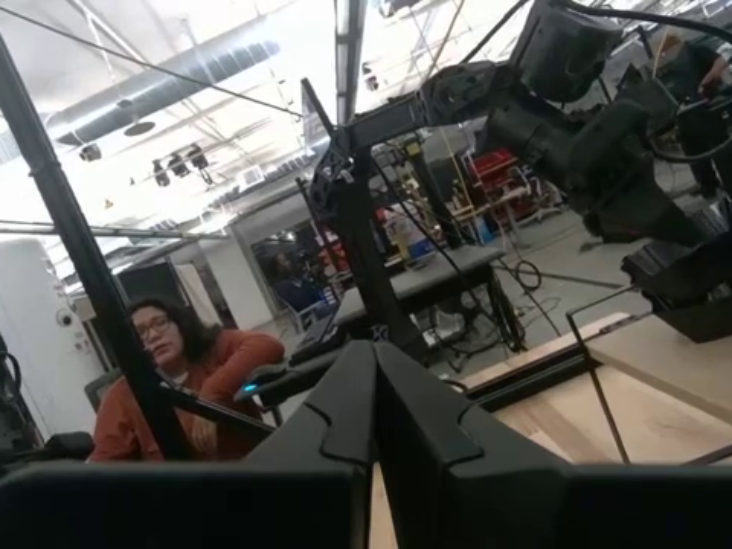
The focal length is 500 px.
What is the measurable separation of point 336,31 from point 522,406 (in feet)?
11.301

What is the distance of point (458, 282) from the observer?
4.477ft

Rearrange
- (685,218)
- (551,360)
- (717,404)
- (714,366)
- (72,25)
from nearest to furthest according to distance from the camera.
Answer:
(717,404) < (714,366) < (685,218) < (551,360) < (72,25)

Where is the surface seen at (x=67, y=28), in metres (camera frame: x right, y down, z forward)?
(-1.761, -1.456, 2.779)

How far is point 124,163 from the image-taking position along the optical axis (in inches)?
164.08

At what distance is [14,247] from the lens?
3.462 meters

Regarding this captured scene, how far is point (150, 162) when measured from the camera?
13.850ft

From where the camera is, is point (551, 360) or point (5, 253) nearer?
point (551, 360)

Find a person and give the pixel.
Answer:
(195,383)

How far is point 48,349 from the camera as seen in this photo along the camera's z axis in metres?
3.455

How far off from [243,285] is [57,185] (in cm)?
379.2

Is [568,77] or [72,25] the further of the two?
[72,25]

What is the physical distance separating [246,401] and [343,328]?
12.50 inches

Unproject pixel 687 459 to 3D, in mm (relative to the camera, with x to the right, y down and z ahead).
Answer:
(311, 181, 504)

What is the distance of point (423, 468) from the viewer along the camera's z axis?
6.9cm

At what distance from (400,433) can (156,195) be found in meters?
4.617

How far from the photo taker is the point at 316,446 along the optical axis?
0.062m

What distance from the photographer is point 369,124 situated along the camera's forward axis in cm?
60.7
